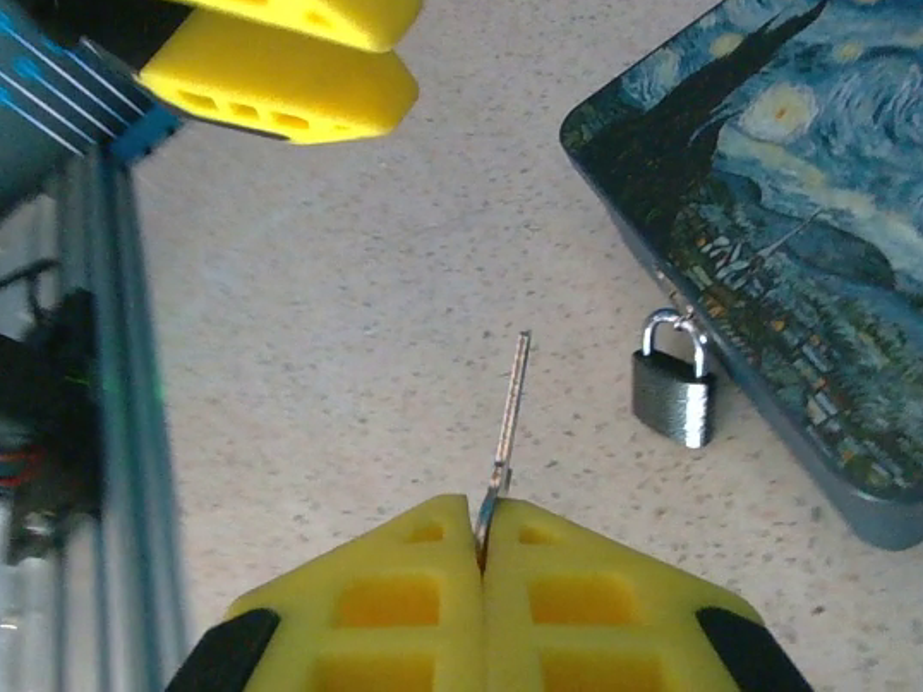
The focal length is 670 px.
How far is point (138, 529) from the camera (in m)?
0.365
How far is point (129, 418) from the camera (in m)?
0.419
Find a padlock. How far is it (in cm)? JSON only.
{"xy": [673, 390], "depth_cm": 23.7}
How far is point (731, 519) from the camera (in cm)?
23.2
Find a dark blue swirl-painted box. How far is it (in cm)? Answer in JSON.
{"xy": [807, 160], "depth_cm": 20.1}
